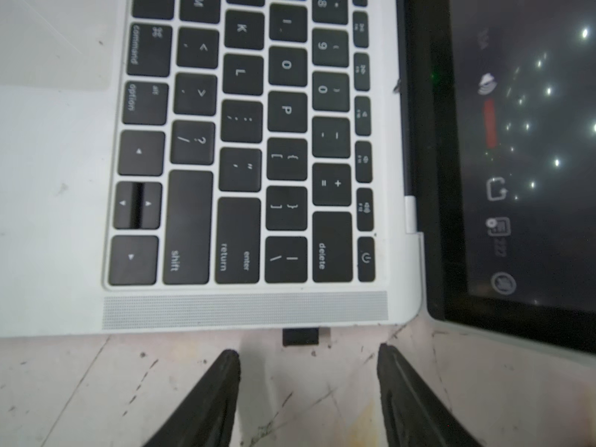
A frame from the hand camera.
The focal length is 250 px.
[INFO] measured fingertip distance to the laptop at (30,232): 4.3in.
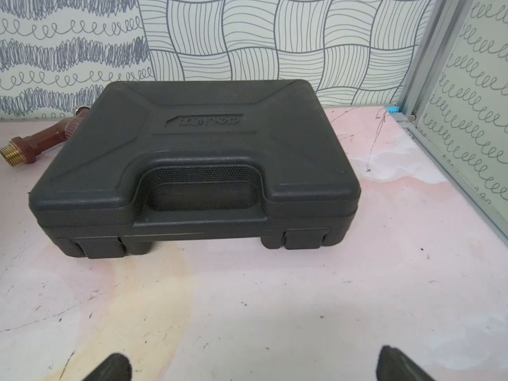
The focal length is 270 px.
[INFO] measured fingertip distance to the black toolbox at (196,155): 6.0in.
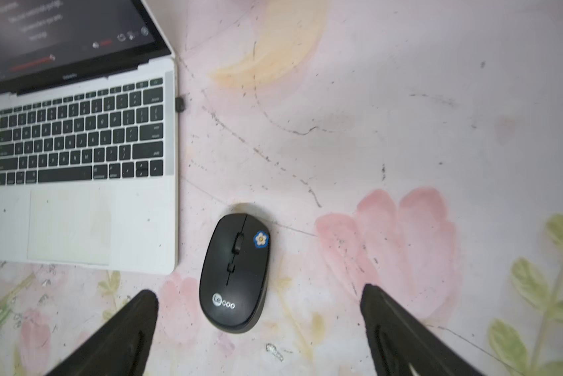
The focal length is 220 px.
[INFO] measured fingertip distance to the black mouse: 4.0in.
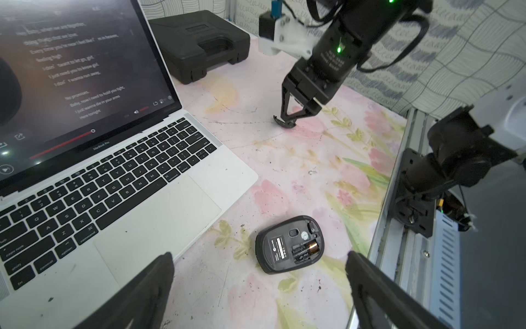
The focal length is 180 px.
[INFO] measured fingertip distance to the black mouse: 6.6in.
